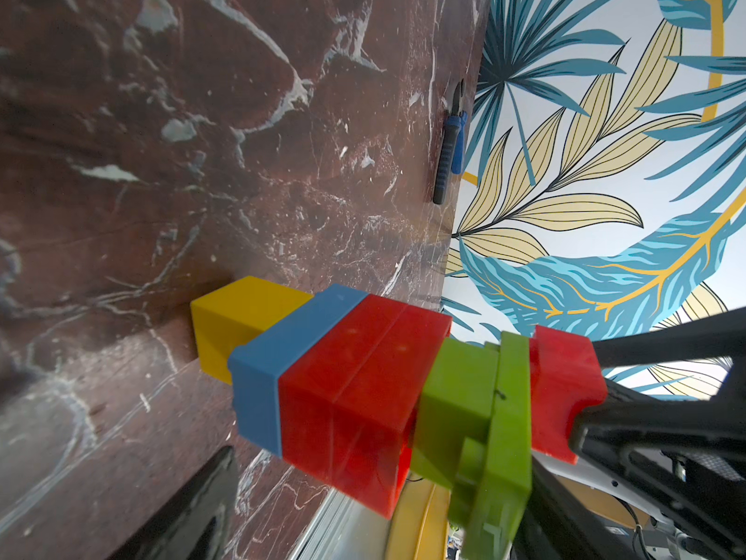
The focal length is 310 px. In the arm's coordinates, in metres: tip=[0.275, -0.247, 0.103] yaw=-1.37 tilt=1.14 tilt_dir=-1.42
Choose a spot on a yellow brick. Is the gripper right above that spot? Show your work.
Yellow brick: pixel (240, 310)
Where the gripper would land: (369, 456)
Gap right in the picture ≈ 0.020 m (measured parallel to the ground, though from here the point appears left of the landing spot)
Gap up in the picture ≈ 0.019 m
Picture right, in the arm's axes = (cos(yaw), sin(yaw)) = (cos(-1.37), sin(-1.37)) = (0.199, -0.980)
Picture up, in the arm's axes = (-sin(yaw), cos(yaw)) = (0.980, 0.199)
Move = gap right × picture right + gap up × picture up = 0.020 × (0.199, -0.980) + 0.019 × (0.980, 0.199) = (0.023, -0.016) m
New position = tip + move = (0.275, -0.247) + (0.023, -0.016) = (0.298, -0.263) m
Length of the move = √(0.023² + (-0.016)²) = 0.028 m
Lined up (within 0.02 m)? 0.028 ≥ 0.02, so no
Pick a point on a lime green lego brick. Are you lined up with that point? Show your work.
Lime green lego brick: pixel (458, 391)
Where the gripper would land: (369, 456)
Gap right in the picture ≈ 0.017 m
Gap up in the picture ≈ 0.019 m
Picture right, in the arm's axes = (cos(yaw), sin(yaw)) = (cos(-1.37), sin(-1.37)) = (0.199, -0.980)
Picture up, in the arm's axes = (-sin(yaw), cos(yaw)) = (0.980, 0.199)
Move = gap right × picture right + gap up × picture up = 0.017 × (0.199, -0.980) + 0.019 × (0.980, 0.199) = (0.022, -0.013) m
New position = tip + move = (0.275, -0.247) + (0.022, -0.013) = (0.297, -0.260) m
Length of the move = √(0.022² + (-0.013)²) = 0.026 m
Lined up (within 0.02 m)? 0.026 ≥ 0.02, so no
